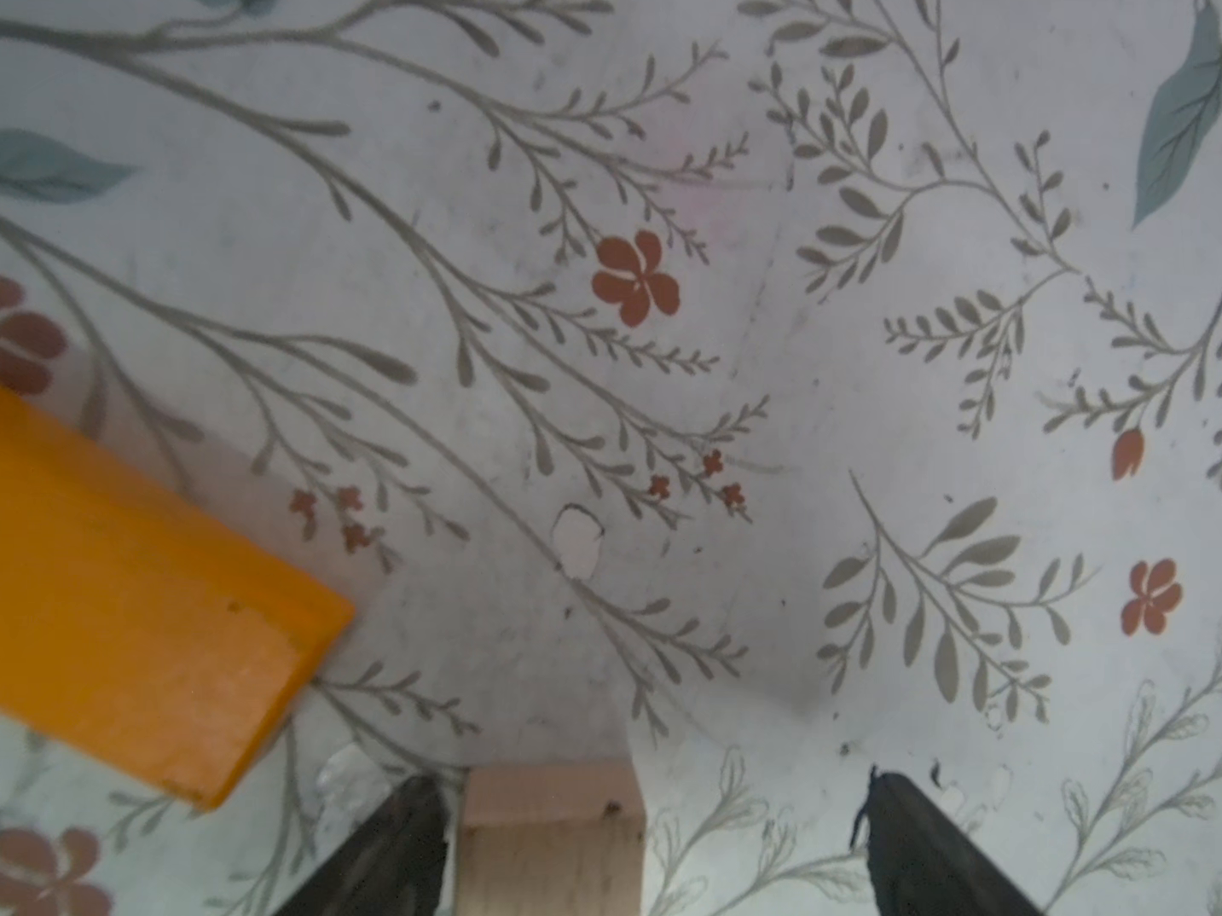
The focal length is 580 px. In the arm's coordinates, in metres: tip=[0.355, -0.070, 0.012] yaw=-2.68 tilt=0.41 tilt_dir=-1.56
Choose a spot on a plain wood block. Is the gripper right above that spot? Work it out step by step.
Plain wood block: pixel (547, 879)
Where the gripper would land: (653, 790)
Error right in the picture ~ -0.017 m
Error up in the picture ~ -0.006 m
Picture right, in the arm's axes = (cos(yaw), sin(yaw)) = (cos(-2.68), sin(-2.68)) = (-0.895, -0.445)
Picture up, in the arm's axes = (-sin(yaw), cos(yaw)) = (0.445, -0.895)
Move = error right * picture right + error up * picture up = -0.017 * (-0.895, -0.445) + (-0.006) * (0.445, -0.895) = (0.013, 0.013) m
New position = tip + move = (0.355, -0.070) + (0.013, 0.013) = (0.368, -0.057) m
Distance to move = sqrt(0.013**2 + 0.013**2) = 0.018 m
Lined up (within 0.02 m)? 0.018 < 0.02, so yes
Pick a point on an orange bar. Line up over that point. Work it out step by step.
Orange bar: pixel (95, 576)
Where the gripper would land: (653, 790)
Error right in the picture ~ -0.072 m
Error up in the picture ~ 0.041 m
Picture right, in the arm's axes = (cos(yaw), sin(yaw)) = (cos(-2.68), sin(-2.68)) = (-0.895, -0.445)
Picture up, in the arm's axes = (-sin(yaw), cos(yaw)) = (0.445, -0.895)
Move = error right * picture right + error up * picture up = -0.072 * (-0.895, -0.445) + 0.041 * (0.445, -0.895) = (0.083, -0.005) m
New position = tip + move = (0.355, -0.070) + (0.083, -0.005) = (0.438, -0.075) m
Distance to move = sqrt(0.083**2 + (-0.005)**2) = 0.083 m
Lined up before moving (within 0.02 m)? 0.083 >= 0.02, so no
